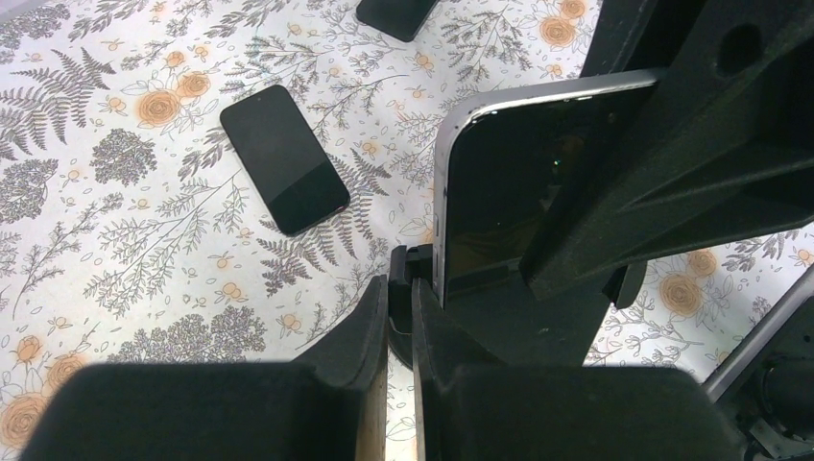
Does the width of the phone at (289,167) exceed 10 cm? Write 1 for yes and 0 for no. 0
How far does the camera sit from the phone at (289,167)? About 385 mm.
